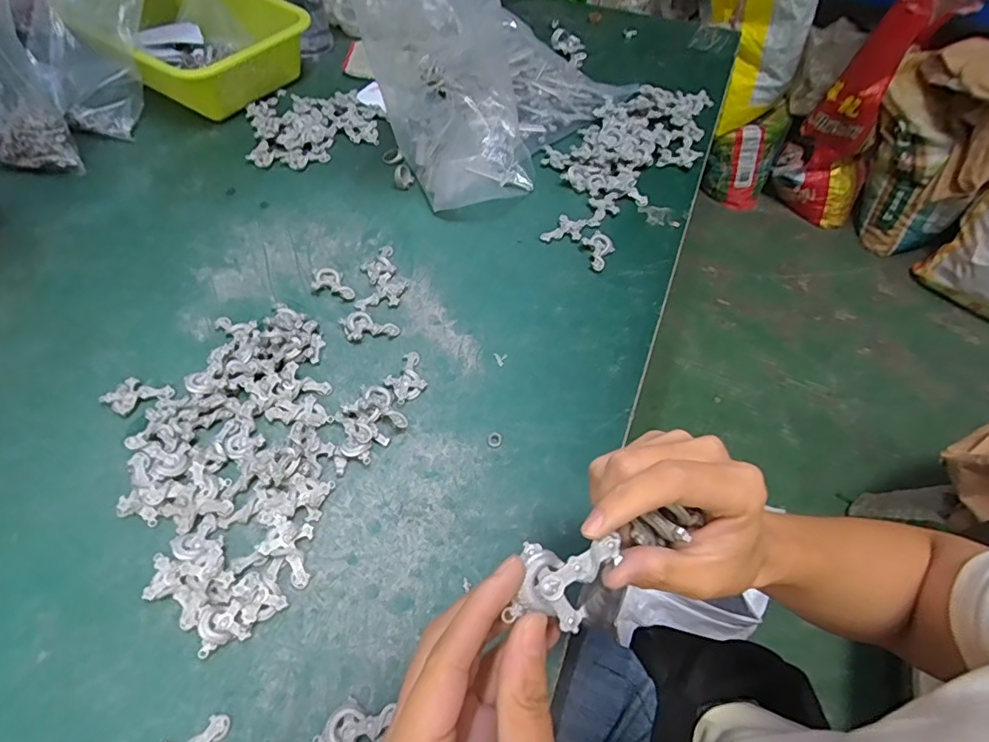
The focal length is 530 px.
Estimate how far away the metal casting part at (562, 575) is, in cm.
19.6
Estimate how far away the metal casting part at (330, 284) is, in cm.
48.5
